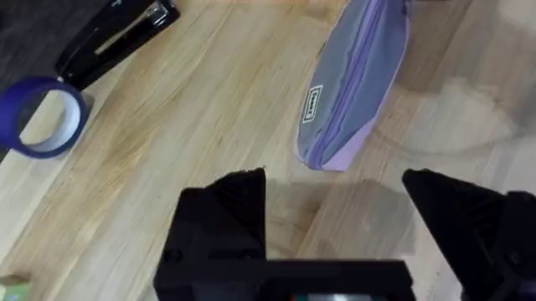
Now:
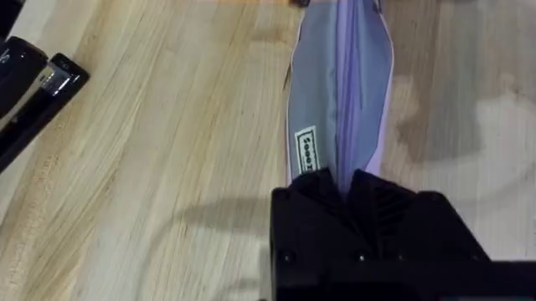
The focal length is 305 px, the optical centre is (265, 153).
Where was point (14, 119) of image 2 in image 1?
[125, 36]
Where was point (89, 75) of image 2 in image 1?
[179, 15]
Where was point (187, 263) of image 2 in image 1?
[216, 161]
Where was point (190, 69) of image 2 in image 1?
[252, 27]
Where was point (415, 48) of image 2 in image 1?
[429, 49]
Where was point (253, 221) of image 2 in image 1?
[267, 145]
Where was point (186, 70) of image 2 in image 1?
[248, 27]
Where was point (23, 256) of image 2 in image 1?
[113, 129]
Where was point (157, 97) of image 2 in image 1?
[223, 42]
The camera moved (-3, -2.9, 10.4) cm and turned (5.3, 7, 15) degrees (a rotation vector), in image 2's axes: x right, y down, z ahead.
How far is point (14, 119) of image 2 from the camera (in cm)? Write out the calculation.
In image 1: (125, 36)
Lens distortion: small
Corrected for the turn = (125, 36) rotated by (-5.3, -7, -15) degrees = (58, 106)
Shift in x = 58 - 14 = 44 px
Pixels from centre = 58 - 265 = -207 px
Depth = (focal length * move right - pixels from centre * move ahead) / shift = (305 * (-3) - (-207) * 10.4) / 44 = (-915 - (-2152.8)) / 44 = 1237.8 / 44 = 28.1 cm
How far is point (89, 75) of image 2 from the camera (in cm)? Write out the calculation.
In image 1: (179, 15)
Lens distortion: small
Corrected for the turn = (179, 15) rotated by (-5.3, -7, -15) degrees = (111, 73)
Shift in x = 111 - 89 = 22 px
Pixels from centre = 111 - 265 = -154 px
Depth = (focal length * move right - pixels from centre * move ahead) / shift = (305 * (-3) - (-154) * 10.4) / 22 = (-915 - (-1601.6)) / 22 = 686.6 / 22 = 31.2 cm
